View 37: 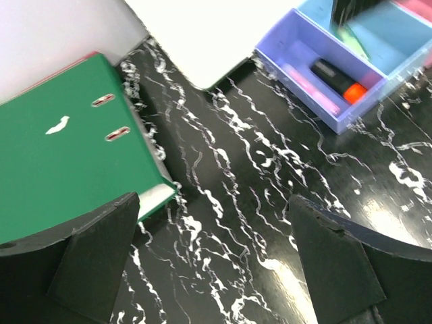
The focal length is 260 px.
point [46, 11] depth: 44.2 cm.
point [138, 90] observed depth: 55.5 cm.
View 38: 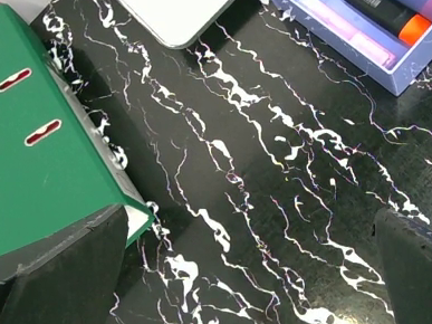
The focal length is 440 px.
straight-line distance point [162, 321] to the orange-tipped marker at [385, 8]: 37.5 cm.
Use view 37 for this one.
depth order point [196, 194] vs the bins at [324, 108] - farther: Point [196, 194].
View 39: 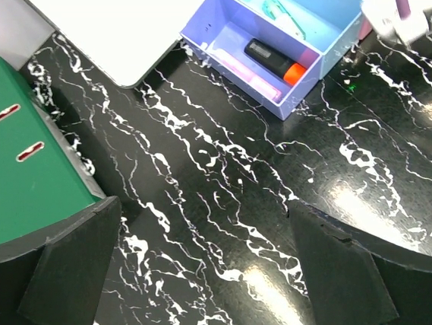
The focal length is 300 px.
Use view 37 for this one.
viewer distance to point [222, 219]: 42.6 cm.
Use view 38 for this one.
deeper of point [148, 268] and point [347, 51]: Point [148, 268].
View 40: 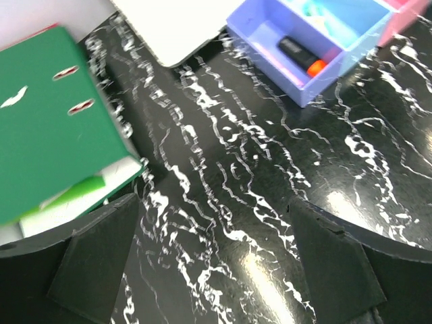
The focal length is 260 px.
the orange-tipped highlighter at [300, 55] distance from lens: 40.1 cm.
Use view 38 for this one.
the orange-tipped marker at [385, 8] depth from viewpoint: 38.9 cm.
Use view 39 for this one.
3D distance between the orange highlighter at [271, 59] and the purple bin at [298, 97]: 7.0 cm.
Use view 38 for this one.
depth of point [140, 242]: 47.7 cm.
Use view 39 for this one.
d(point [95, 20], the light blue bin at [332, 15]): 32.2 cm.
